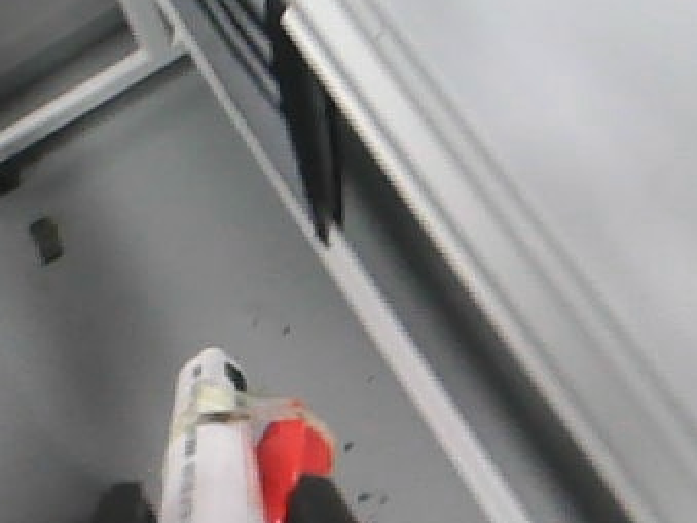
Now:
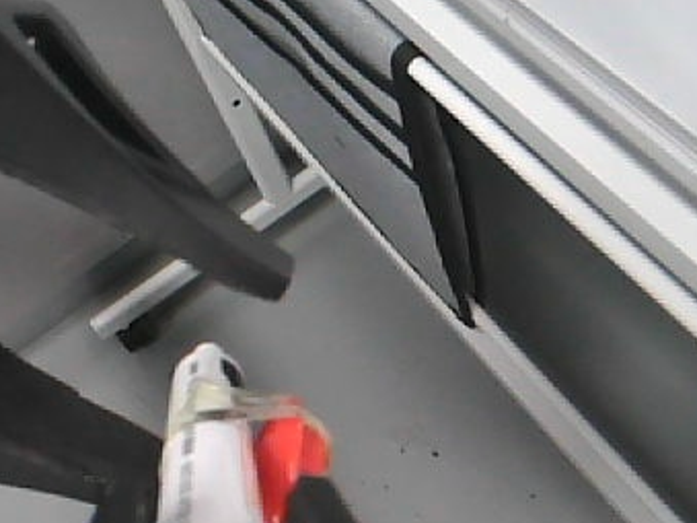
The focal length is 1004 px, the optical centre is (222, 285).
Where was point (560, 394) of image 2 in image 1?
[403, 330]
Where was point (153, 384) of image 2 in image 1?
[9, 233]
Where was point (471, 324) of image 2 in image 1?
[326, 241]
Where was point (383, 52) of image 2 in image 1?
out of view
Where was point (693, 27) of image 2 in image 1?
[567, 142]
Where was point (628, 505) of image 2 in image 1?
[452, 441]
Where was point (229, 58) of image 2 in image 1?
out of view
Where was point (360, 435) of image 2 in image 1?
[215, 306]
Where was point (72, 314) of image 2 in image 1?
out of view
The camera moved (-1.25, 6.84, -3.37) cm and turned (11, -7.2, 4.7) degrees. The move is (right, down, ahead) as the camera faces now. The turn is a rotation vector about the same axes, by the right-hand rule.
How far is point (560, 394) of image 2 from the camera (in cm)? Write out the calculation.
Same point in image 1: (403, 330)
Lens distortion: small
With the camera's turn undone = (403, 330) rotated by (-11, 7.2, -4.7) degrees = (556, 510)
Disparity in y = 510 − 394 = 116 px
Pixels from centre = 510 − 285 = 225 px
Depth = (focal length × move down − pixels from centre × move ahead) / disparity = (1004 × 6.84 − 225 × (-3.37)) / 116 = (6867.36 − (-758.25)) / 116 = 7625.61 / 116 = 65.7 cm
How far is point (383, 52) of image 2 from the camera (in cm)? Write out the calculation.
Same point in image 1: out of view, so can't triangulate
Depth ≈ 49.2 cm
